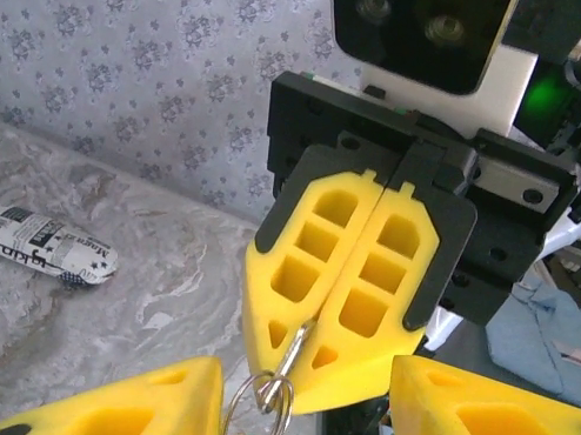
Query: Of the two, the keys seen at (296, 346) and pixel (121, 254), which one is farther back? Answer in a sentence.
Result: Pixel (121, 254) sits farther back.
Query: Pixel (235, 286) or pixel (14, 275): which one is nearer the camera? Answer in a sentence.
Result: Pixel (14, 275) is nearer.
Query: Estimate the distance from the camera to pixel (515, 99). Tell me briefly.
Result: Roughly 135 mm from the viewpoint.
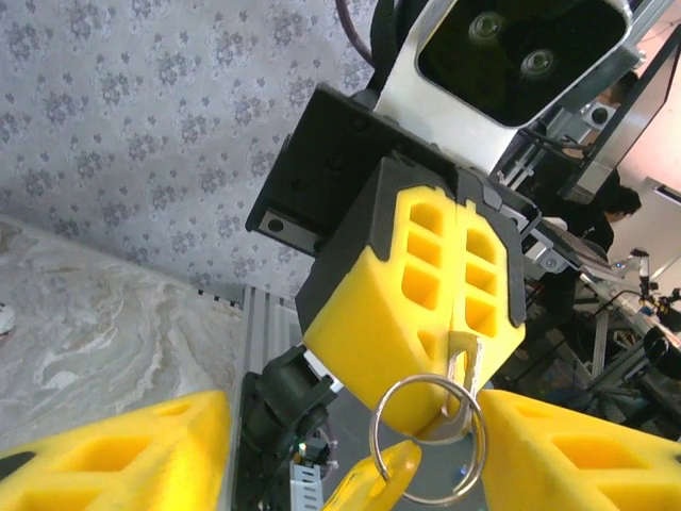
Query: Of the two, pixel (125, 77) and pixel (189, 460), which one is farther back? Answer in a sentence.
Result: Pixel (125, 77) sits farther back.
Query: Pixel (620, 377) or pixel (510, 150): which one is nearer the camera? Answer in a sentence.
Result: Pixel (510, 150) is nearer.
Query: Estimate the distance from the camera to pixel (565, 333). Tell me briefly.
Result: Roughly 3338 mm from the viewpoint.
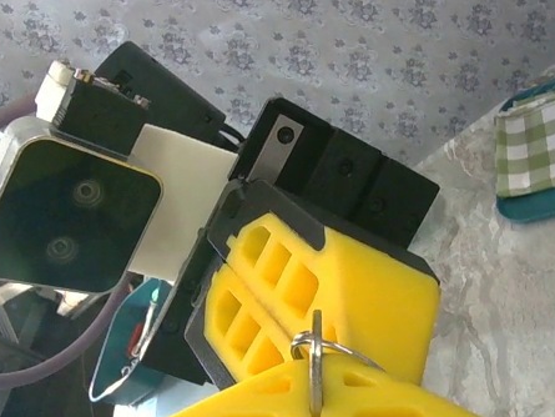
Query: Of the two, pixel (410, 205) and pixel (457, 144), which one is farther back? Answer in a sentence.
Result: Pixel (457, 144) sits farther back.
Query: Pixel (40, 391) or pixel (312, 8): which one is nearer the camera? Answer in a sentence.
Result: Pixel (312, 8) is nearer.
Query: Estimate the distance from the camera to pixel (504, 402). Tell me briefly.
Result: Roughly 440 mm from the viewpoint.
